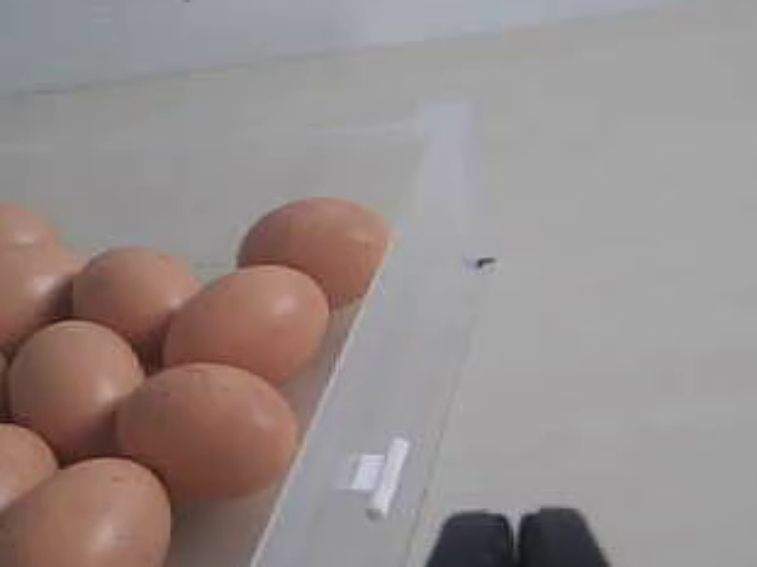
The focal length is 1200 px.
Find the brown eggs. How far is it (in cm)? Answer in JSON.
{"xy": [79, 388], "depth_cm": 37.9}
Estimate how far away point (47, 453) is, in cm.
36.8
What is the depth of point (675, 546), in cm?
35.5
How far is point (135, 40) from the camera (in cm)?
69.0
